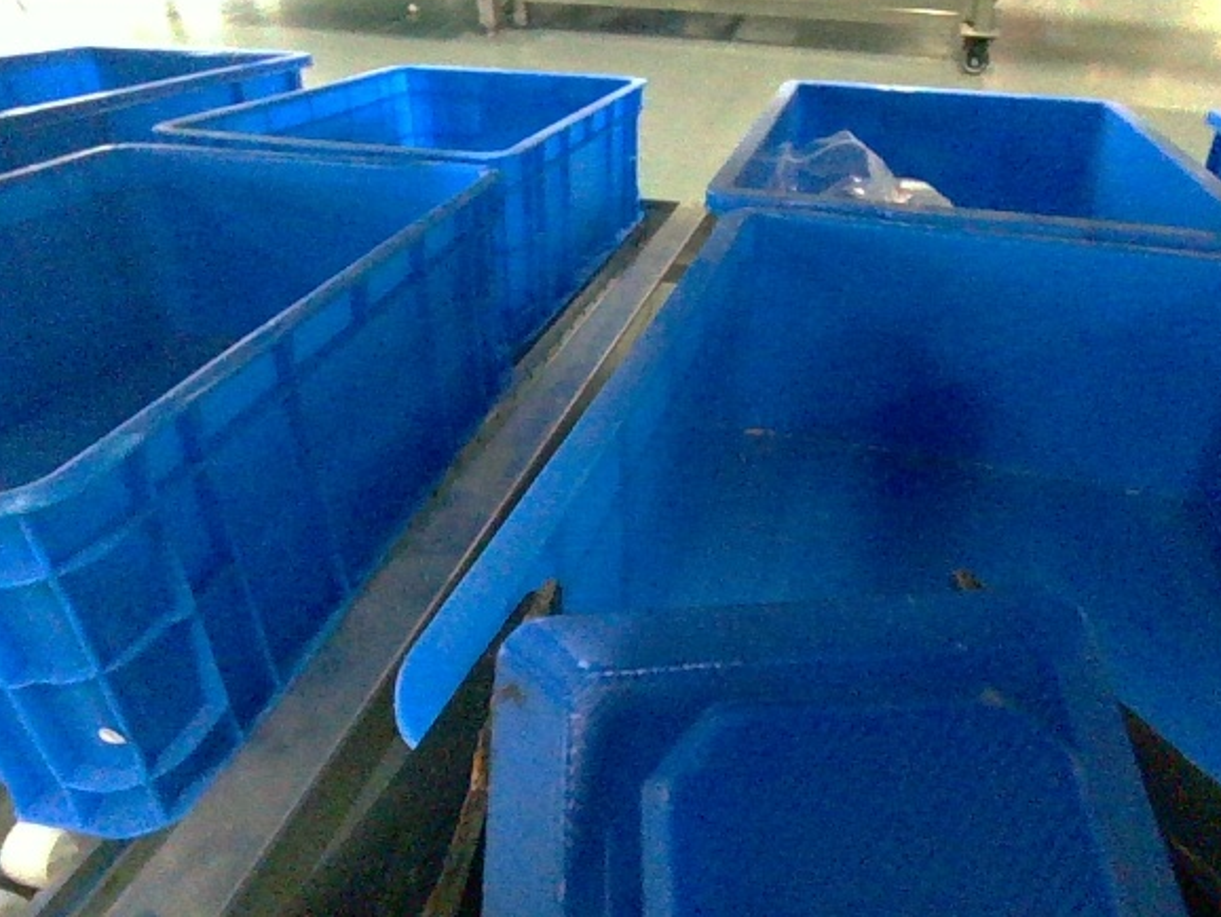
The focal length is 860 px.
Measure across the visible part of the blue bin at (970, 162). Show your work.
Physical span ≈ 34.7 cm
Edge pixels: (742, 143), (1218, 183)
Apparent span = sqrt((1218 - 742)^2 + (183 - 143)^2) = 478 px
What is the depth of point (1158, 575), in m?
0.476
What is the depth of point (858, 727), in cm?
6.0
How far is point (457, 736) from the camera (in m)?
0.069
